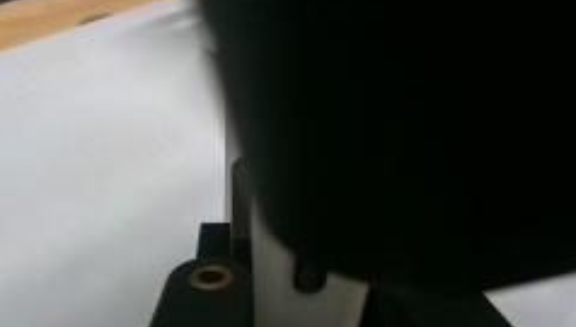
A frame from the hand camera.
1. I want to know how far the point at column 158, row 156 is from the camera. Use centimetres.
32.6 cm.
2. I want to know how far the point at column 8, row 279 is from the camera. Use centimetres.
24.4 cm.
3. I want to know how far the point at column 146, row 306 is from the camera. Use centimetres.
25.0 cm.
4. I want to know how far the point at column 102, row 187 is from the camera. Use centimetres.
29.8 cm.
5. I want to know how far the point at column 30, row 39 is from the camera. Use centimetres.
42.5 cm.
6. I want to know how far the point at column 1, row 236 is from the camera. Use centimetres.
26.1 cm.
